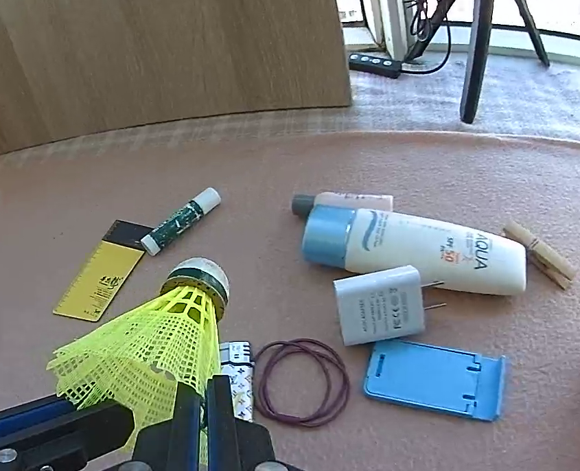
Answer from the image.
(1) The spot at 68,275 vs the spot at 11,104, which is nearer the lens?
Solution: the spot at 68,275
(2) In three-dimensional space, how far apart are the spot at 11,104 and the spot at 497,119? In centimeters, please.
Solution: 58.1 cm
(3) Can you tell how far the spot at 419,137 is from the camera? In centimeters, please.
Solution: 35.3 cm
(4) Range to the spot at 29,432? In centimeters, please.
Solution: 9.7 cm
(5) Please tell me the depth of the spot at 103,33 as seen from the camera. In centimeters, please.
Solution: 39.1 cm
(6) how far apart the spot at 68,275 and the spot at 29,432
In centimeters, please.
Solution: 24.9 cm
